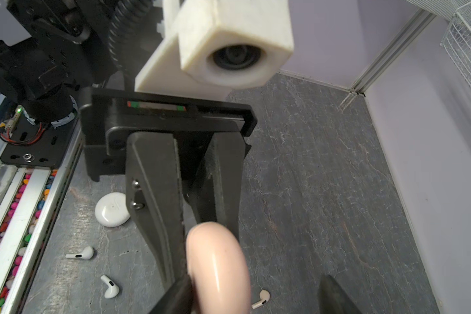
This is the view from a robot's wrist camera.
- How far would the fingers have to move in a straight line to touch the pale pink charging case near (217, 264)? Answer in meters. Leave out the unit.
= 0.018
